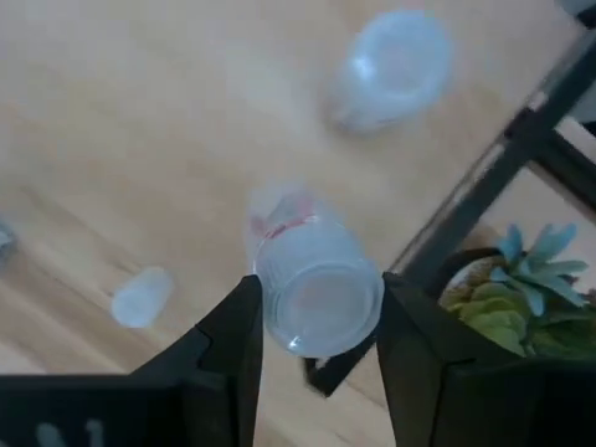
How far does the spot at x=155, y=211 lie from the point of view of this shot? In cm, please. It's about 33.3 cm away.
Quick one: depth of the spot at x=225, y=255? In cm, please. The spot at x=225, y=255 sits about 34.1 cm away.
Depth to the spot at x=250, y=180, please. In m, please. I'd say 0.187 m.
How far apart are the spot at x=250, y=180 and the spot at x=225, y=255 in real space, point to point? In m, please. Straight line: 0.166 m.
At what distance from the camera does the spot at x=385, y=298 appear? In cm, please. Close to 9.1 cm.
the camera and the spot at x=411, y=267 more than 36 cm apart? No
